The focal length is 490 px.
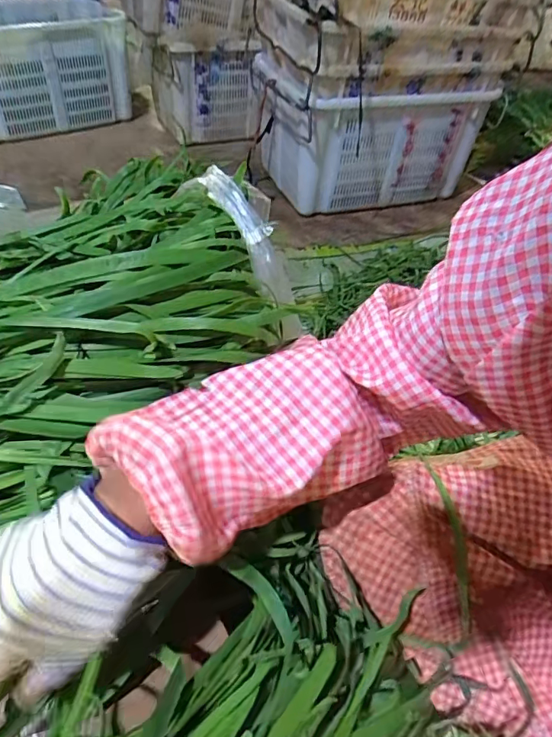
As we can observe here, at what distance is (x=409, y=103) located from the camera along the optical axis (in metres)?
1.537

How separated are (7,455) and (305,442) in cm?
20.7

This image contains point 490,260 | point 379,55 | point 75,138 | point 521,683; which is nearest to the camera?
point 490,260

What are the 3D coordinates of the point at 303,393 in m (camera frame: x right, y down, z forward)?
(0.018, 0.016, 0.320)

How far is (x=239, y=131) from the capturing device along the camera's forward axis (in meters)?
2.198

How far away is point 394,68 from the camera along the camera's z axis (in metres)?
1.447

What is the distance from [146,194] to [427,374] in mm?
325

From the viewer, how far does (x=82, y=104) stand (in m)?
2.027

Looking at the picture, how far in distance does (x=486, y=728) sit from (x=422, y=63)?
164.7cm

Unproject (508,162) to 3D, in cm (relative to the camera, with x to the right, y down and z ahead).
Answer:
(103.4, -91.5, 218.0)

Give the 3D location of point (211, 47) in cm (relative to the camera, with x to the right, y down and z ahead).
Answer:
(-26.7, -132.6, 202.4)

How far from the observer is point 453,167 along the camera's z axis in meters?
1.742

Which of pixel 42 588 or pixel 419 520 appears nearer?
pixel 42 588

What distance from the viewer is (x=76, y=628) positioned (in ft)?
0.824

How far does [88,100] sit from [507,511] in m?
2.268

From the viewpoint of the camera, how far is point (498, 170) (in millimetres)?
2153

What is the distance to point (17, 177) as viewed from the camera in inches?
72.91

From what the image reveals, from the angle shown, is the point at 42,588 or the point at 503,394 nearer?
the point at 42,588

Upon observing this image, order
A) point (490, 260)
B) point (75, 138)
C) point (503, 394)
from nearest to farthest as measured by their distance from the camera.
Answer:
point (490, 260) → point (503, 394) → point (75, 138)

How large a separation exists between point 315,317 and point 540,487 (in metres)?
0.753

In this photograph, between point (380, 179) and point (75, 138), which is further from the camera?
point (75, 138)

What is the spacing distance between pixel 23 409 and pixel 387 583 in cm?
32.4

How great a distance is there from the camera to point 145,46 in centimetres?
216.5
